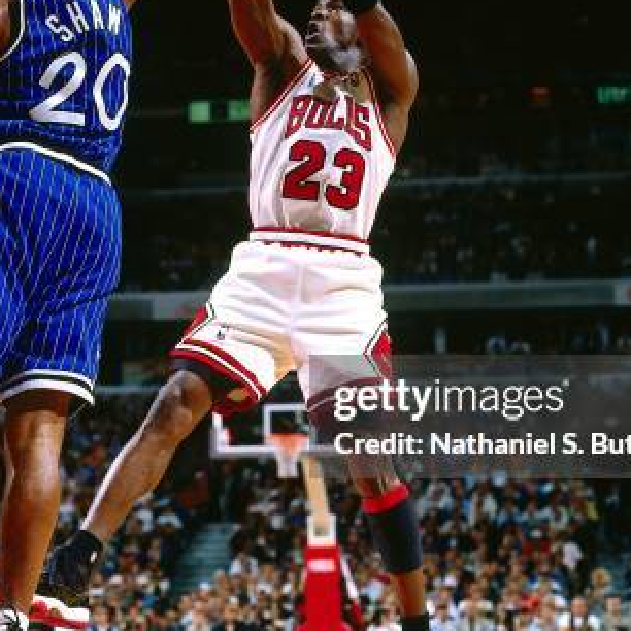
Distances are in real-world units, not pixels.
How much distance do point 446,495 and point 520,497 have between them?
1.07 meters

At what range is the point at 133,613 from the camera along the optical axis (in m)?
22.6

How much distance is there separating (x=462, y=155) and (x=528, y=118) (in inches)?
57.6

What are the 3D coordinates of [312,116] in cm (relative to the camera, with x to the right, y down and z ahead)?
(-1, -85, 756)

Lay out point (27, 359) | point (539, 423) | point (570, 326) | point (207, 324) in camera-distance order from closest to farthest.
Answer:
point (27, 359), point (207, 324), point (539, 423), point (570, 326)

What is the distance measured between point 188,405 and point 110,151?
164 cm

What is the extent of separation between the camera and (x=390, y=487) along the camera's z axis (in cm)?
760

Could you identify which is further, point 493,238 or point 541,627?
point 493,238

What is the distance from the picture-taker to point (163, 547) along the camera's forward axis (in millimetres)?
25869

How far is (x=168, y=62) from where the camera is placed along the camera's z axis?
113 feet

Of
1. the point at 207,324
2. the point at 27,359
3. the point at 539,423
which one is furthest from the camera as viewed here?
the point at 539,423

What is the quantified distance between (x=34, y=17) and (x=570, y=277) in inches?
1017

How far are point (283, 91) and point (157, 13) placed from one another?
28.3m

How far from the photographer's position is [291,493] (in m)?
26.9

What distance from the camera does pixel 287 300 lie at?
7417 mm

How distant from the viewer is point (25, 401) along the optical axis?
560cm

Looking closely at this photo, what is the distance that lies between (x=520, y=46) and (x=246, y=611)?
1585 centimetres

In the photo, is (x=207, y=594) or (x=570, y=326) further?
(x=570, y=326)

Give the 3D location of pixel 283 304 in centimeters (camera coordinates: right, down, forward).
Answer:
(-13, -5, 741)

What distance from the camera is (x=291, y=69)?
7.73 m

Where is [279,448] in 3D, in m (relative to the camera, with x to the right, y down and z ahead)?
(-0.39, 1.41, 18.95)

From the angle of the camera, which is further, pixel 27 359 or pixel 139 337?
pixel 139 337

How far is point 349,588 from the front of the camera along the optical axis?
66.6ft
